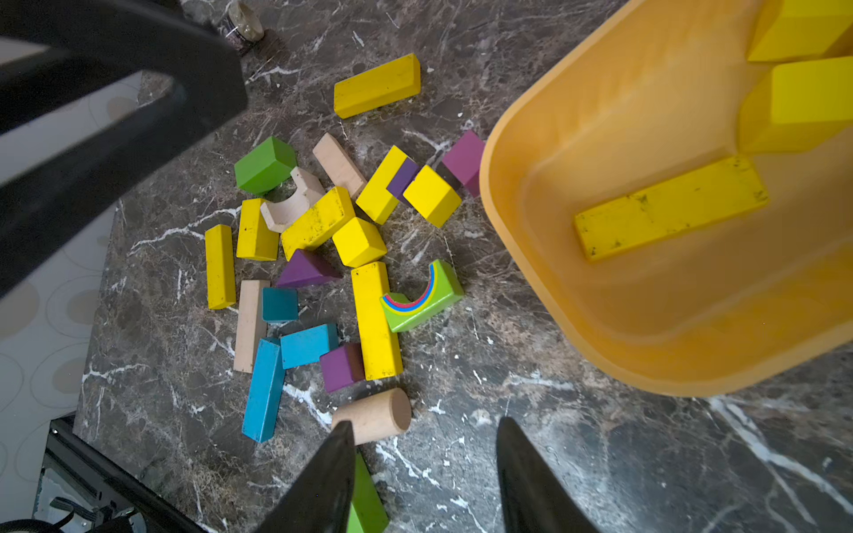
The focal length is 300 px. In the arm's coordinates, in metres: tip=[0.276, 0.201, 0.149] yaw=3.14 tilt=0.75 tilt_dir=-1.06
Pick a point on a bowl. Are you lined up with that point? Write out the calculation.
Bowl: pixel (554, 221)
Spot straight below the gripper: (505, 369)
Offset right in the picture ~ 0.040 m
Offset up in the picture ~ 0.098 m
Picture right, in the arm's axes = (cos(yaw), sin(yaw)) = (cos(3.14), sin(3.14)) = (-1.000, 0.002)
Picture up, in the arm's axes = (-sin(yaw), cos(yaw)) = (-0.002, -1.000)
Move = offset right * picture right + offset up * picture up = 0.040 * (-1.000, 0.002) + 0.098 * (-0.002, -1.000) = (-0.040, -0.098) m
Goal = tip + move = (0.276, 0.201) + (-0.040, -0.098) = (0.236, 0.103) m
Distance to move = sqrt((-0.040)**2 + (-0.098)**2) = 0.106 m
Lined up (within 0.02 m)? 0.106 >= 0.02, so no
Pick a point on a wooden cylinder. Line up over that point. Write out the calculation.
Wooden cylinder: pixel (376, 415)
Spot straight below the gripper: (505, 369)
Offset right in the picture ~ -0.091 m
Offset up in the picture ~ -0.033 m
Picture right, in the arm's axes = (cos(yaw), sin(yaw)) = (cos(3.14), sin(3.14)) = (-1.000, 0.002)
Picture up, in the arm's axes = (-sin(yaw), cos(yaw)) = (-0.002, -1.000)
Move = offset right * picture right + offset up * picture up = -0.091 * (-1.000, 0.002) + (-0.033) * (-0.002, -1.000) = (0.091, 0.033) m
Goal = tip + move = (0.276, 0.201) + (0.091, 0.033) = (0.367, 0.234) m
Distance to move = sqrt(0.091**2 + 0.033**2) = 0.097 m
Lined up to begin with (within 0.02 m)? 0.097 >= 0.02, so no
